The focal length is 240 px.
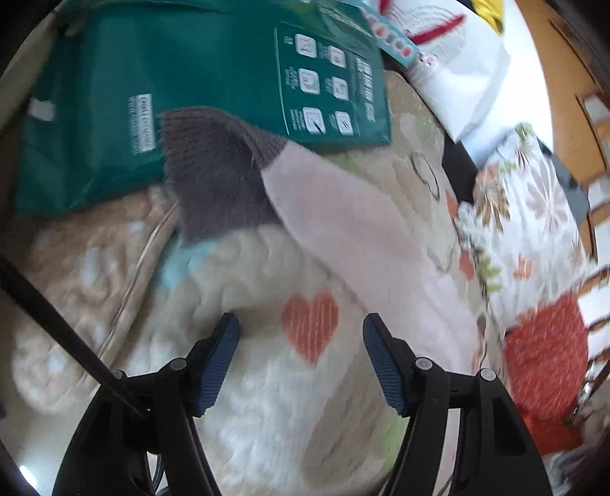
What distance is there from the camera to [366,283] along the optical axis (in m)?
0.181

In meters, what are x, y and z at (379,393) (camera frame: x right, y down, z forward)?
(0.063, 0.110, 0.158)

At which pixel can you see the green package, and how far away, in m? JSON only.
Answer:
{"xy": [183, 76], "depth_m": 0.084}

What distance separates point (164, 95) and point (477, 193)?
0.606 m

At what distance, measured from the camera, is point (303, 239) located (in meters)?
0.150

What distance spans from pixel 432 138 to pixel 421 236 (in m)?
0.411

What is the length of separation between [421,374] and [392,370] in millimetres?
12

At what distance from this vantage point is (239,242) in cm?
12.4

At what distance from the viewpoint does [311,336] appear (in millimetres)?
136

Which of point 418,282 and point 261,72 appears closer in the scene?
point 261,72

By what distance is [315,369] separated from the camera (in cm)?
13.2

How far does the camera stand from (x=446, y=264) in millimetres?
322

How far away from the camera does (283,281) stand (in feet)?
0.441

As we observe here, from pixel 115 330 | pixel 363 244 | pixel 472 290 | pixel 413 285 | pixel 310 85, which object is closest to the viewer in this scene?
pixel 115 330

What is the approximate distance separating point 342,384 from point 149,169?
0.171 m

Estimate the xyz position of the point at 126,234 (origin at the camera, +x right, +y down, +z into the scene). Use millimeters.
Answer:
(-83, -10, 88)

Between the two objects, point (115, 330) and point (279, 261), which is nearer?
point (115, 330)

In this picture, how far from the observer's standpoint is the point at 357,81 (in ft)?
0.583
